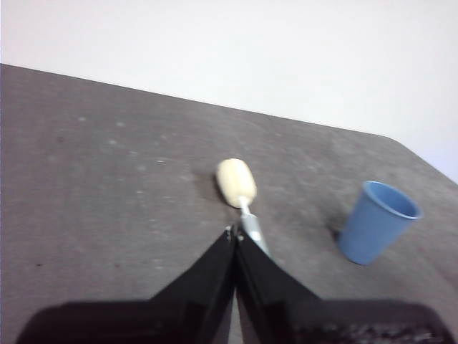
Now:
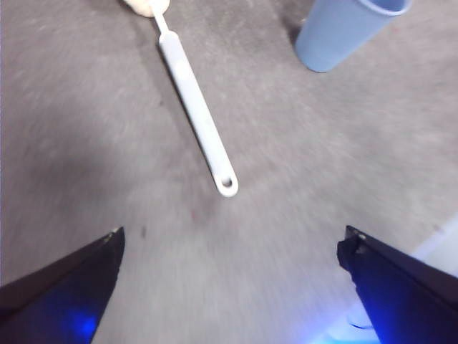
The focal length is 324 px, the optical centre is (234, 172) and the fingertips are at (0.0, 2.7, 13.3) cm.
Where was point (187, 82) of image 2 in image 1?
[259, 242]
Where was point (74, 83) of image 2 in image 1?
[184, 231]
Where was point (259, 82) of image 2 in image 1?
[310, 259]
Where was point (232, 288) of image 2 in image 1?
out of view
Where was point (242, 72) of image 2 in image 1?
[297, 250]
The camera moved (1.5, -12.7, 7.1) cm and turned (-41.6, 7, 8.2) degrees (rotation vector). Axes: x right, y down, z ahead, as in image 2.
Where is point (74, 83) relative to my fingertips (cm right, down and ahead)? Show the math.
Same point in image 1: (184, 231)
Lens distortion: small
Corrected for the turn = (184, 231) rotated by (41.6, -7, -8.2) degrees = (122, -14)
Disparity in y = -14 - 83 = -97 px
Pixels from centre = -14 - 172 = -186 px
Depth = (focal length * move down - pixels from centre * move ahead) / disparity = (324 * (-12.7) - (-186) * 7.1) / (-97) = (-4114.8 - (-1320.6)) / (-97) = -2794.2 / (-97) = 28.8 cm
Right of the camera ~ -14.1 cm
Down from the camera ~ -7.8 cm
From the fingertips = (right, down, depth) - fingertips = (-14.1, -7.8, 28.8) - (0.0, 2.7, 13.3) = (-14.1, -10.5, 15.5) cm
Between the fingers? no
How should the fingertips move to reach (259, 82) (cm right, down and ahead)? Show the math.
Same point in image 1: (310, 259)
Lens distortion: small
Corrected for the turn = (310, 259) rotated by (41.6, -7, -8.2) degrees = (266, 1)
Disparity in y = 1 - 82 = -81 px
Pixels from centre = 1 - 172 = -171 px
Depth = (focal length * move down - pixels from centre * move ahead) / disparity = (324 * (-12.7) - (-171) * 7.1) / (-81) = (-4114.8 - (-1214.1)) / (-81) = -2900.7 / (-81) = 35.8 cm
Right of the camera = (x - centre x) * depth / focal length = (259 - 234) * 35.8 / 324 = 2.8 cm
Down from the camera = (y - centre y) * depth / focal length = (82 - 172) * 35.8 / 324 = -9.9 cm
From the fingertips = (right, down, depth) - fingertips = (2.8, -9.9, 35.8) - (0.0, 2.7, 13.3) = (2.8, -12.6, 22.5) cm
Between the fingers? no
